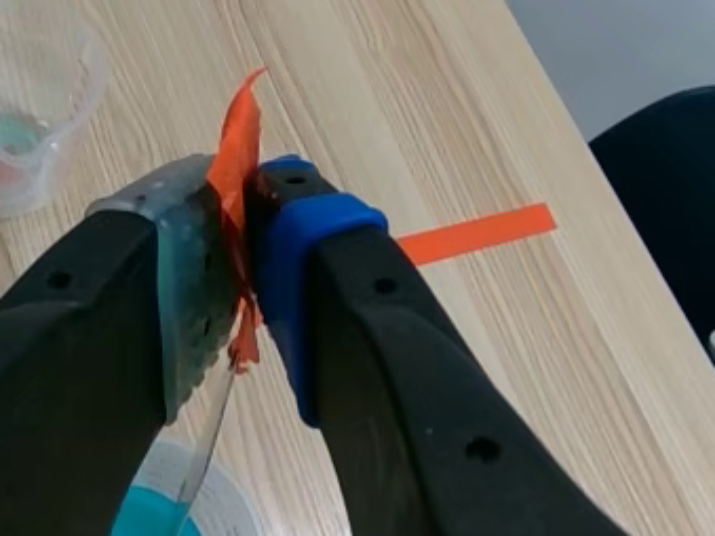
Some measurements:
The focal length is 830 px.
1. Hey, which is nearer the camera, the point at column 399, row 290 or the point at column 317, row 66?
The point at column 399, row 290.
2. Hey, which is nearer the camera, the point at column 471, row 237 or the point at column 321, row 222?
The point at column 321, row 222.
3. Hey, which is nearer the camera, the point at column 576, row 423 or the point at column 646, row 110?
The point at column 576, row 423.
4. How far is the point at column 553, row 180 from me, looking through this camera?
58 cm.
